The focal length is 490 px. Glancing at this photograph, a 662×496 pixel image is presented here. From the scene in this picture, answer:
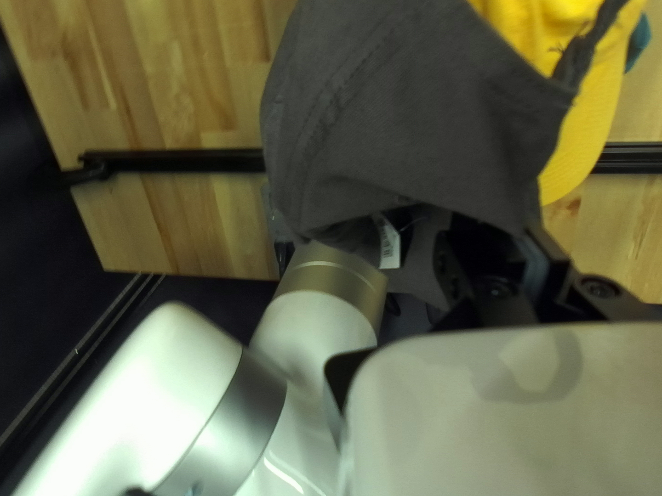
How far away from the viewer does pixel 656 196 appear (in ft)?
1.47

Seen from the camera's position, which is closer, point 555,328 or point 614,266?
point 555,328

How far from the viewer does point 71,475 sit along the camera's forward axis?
0.794ft

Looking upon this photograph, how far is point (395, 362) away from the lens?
0.247 feet

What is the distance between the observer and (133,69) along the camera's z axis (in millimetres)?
477

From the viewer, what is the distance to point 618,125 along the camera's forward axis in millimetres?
420

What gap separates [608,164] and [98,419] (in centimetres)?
42.7

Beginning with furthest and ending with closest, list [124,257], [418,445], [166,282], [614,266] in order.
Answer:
[166,282], [124,257], [614,266], [418,445]

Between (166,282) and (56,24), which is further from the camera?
(166,282)

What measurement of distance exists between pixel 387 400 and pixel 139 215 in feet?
1.89

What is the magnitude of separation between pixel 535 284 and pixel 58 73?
546mm

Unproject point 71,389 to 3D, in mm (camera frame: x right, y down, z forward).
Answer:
(-428, 233, 768)

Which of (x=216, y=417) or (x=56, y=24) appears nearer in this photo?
(x=216, y=417)

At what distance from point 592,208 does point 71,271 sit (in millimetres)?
723

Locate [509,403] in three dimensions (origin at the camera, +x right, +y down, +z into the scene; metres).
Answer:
(0.024, 0.021, 0.069)

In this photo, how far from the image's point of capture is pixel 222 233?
1.886ft

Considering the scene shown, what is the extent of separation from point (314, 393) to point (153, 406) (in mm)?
91

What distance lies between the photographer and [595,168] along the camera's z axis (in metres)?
0.43

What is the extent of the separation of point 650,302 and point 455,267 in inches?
18.52

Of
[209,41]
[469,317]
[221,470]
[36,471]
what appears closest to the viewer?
[469,317]

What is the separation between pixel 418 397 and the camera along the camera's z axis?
0.07m

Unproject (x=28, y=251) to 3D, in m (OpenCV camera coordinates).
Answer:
(-0.435, 0.005, 0.662)

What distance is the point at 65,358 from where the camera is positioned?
0.77 metres
